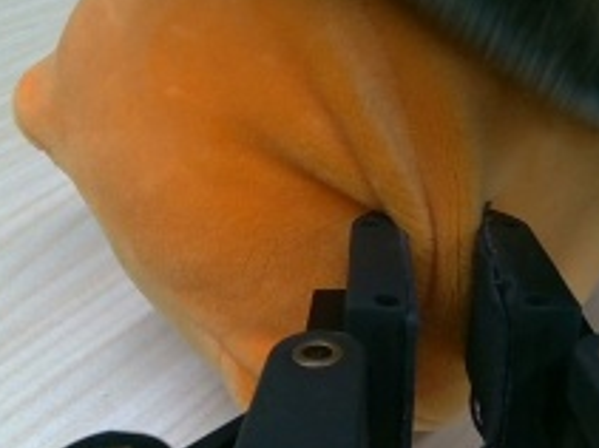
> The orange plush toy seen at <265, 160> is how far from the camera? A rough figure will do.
Roughly 10 cm.
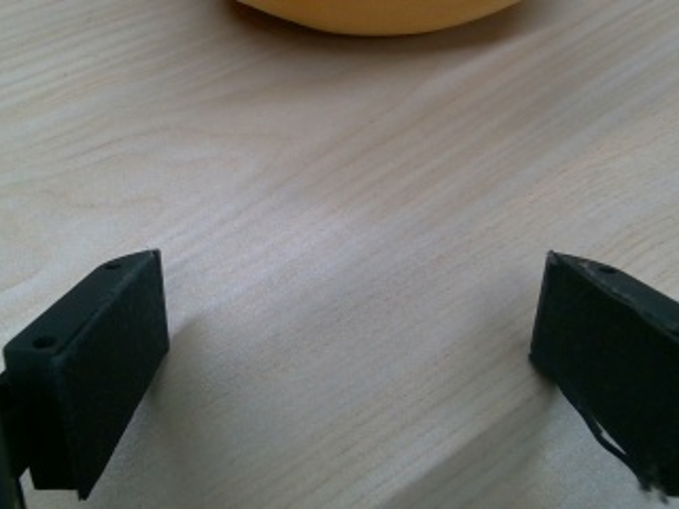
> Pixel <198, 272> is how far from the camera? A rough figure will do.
Roughly 11 cm.
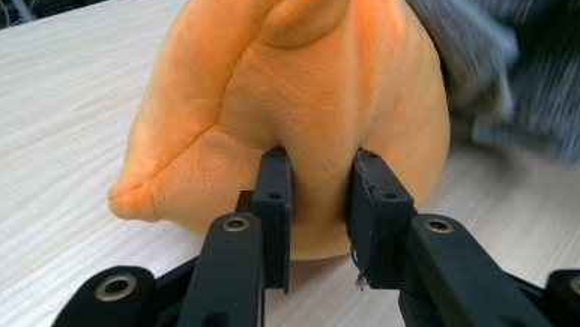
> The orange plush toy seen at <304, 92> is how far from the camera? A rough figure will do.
Roughly 10 cm.
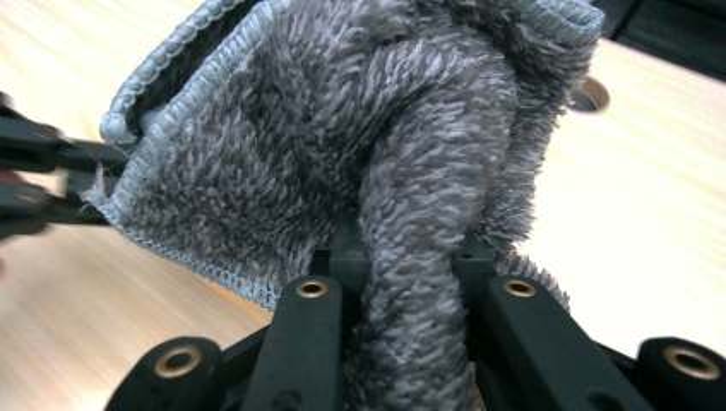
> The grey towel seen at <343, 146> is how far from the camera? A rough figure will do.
Roughly 9 cm.
